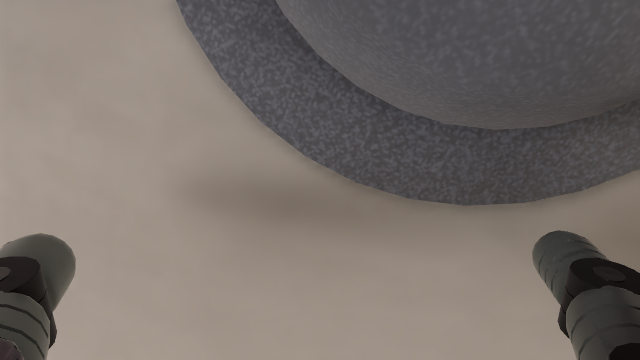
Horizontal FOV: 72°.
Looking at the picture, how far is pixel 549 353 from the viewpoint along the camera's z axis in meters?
0.279

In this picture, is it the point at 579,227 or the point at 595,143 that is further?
the point at 579,227

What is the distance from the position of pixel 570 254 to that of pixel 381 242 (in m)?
0.107

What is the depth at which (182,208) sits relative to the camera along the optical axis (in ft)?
0.877

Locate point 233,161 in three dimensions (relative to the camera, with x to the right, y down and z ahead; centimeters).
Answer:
(-5.1, -1.1, 25.6)

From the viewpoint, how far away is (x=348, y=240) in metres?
0.266

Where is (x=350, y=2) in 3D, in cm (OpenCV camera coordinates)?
(1.0, -5.6, 13.8)

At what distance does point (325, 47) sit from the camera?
180mm

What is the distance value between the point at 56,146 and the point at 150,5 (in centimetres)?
10.3

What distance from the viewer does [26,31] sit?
0.242m

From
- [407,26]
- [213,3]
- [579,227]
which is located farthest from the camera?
[579,227]

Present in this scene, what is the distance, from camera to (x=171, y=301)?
0.288 meters

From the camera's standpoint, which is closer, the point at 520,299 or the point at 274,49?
the point at 274,49

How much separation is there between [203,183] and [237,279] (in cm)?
6.6

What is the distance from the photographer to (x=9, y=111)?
25.7 centimetres

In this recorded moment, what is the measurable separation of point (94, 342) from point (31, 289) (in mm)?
174

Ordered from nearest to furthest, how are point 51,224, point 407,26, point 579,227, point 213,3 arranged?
point 407,26, point 213,3, point 579,227, point 51,224

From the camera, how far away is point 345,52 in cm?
17.1

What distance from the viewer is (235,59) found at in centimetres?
22.7

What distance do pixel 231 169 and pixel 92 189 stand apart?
89mm

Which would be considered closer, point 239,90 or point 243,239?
point 239,90

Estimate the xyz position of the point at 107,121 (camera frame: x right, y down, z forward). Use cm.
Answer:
(-12.4, -3.4, 25.4)

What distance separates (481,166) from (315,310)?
0.137m
